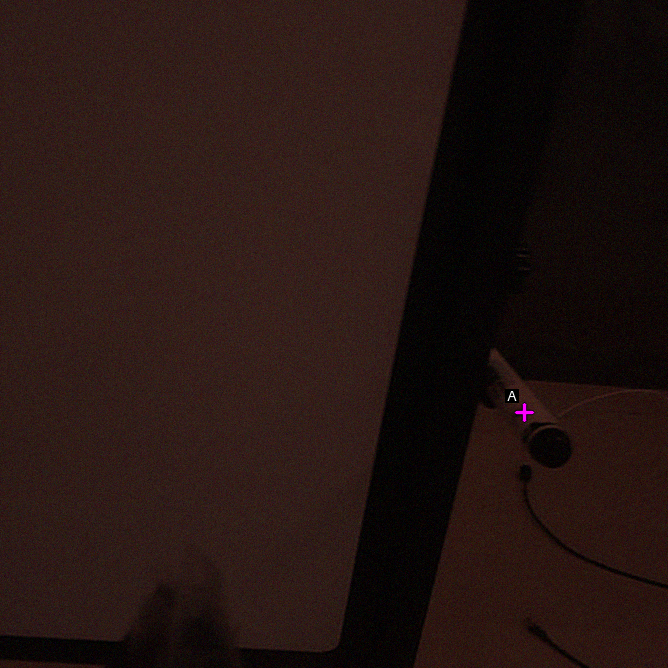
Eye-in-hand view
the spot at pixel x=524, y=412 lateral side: Right.
